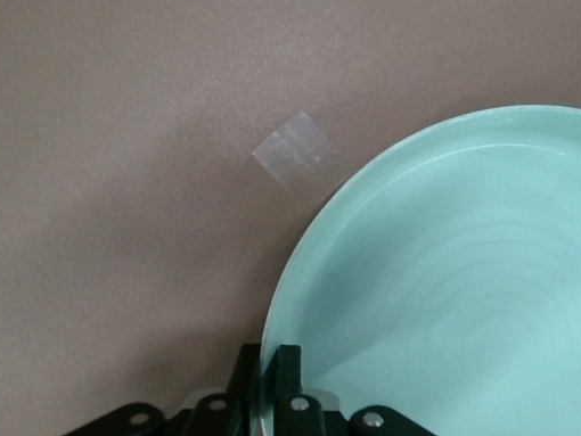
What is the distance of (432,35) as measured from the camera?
14.9 centimetres

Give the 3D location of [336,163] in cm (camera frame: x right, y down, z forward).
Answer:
(1.6, -1.9, 15.2)

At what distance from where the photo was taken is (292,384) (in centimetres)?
13.3

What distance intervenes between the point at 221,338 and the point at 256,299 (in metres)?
0.02

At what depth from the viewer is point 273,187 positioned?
0.15 meters

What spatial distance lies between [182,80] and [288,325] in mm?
91

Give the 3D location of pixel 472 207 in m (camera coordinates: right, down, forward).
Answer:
(0.065, -0.004, 0.157)

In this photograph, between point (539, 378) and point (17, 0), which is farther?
point (539, 378)

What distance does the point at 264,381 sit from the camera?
148mm

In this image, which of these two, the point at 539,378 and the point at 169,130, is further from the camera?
the point at 539,378

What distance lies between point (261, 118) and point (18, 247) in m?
0.09

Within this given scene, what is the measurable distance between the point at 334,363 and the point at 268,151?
0.08m

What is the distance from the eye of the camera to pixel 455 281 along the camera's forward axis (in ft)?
0.53

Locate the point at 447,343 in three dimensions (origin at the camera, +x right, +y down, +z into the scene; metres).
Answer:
(0.059, 0.047, 0.165)

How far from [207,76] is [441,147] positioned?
0.08 meters

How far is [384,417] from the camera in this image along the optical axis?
0.361ft

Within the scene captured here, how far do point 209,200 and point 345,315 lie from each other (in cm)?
6.4

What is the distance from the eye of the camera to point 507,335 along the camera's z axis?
166 millimetres

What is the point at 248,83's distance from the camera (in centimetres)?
14.7

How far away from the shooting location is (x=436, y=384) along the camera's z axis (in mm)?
166

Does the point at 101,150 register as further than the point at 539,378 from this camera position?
No
